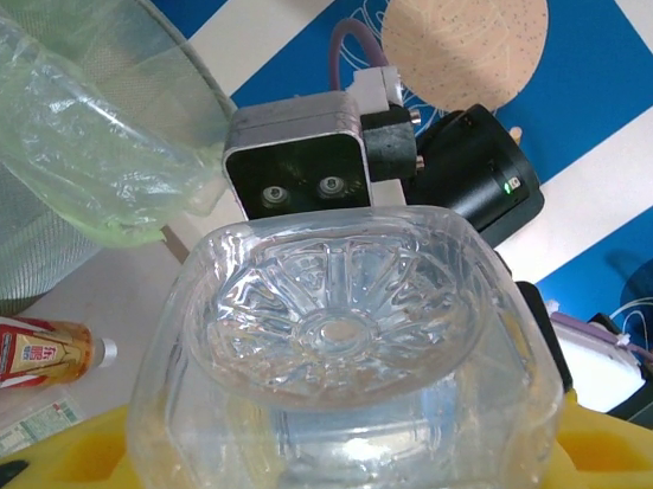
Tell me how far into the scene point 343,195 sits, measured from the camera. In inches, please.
Looks like 5.8 inches.

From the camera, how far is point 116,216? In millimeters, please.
Depth: 351 millimeters.

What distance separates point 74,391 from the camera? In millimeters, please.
Around 475 millimeters.

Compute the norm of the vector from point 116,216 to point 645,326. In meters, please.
Roughly 0.753 meters.

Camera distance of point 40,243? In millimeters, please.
375 millimeters, roughly.

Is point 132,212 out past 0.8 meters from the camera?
no

